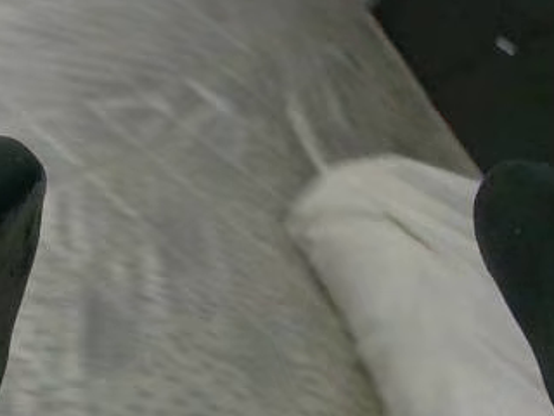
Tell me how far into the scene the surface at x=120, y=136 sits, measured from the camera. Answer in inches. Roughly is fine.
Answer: 30
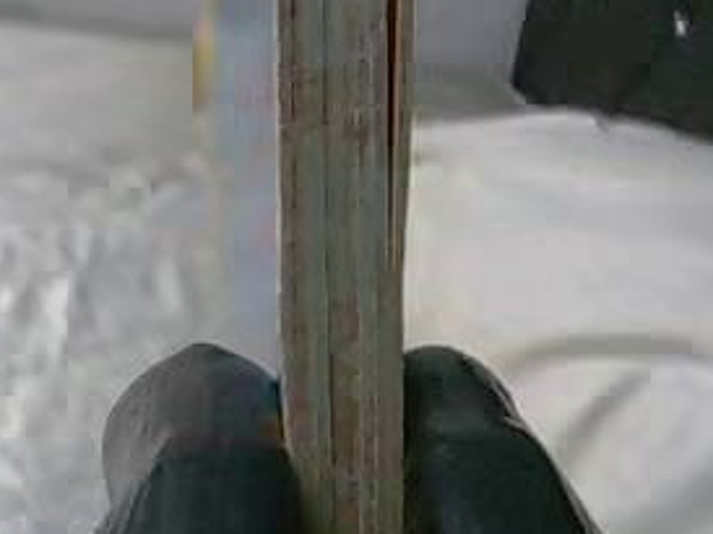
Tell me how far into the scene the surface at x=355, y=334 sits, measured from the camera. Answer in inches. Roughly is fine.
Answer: 3
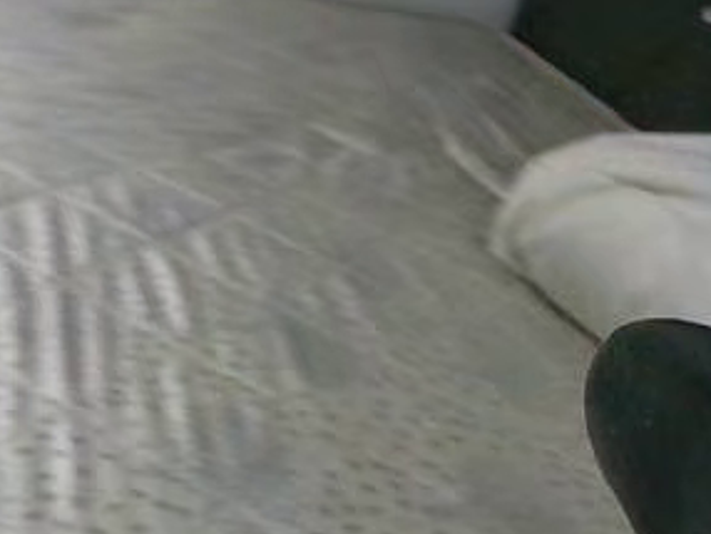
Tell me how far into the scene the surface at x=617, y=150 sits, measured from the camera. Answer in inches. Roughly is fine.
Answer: 34
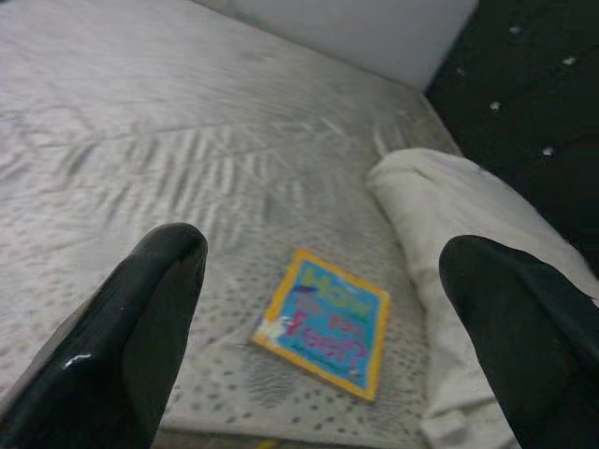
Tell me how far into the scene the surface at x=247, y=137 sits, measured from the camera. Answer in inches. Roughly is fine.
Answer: 32
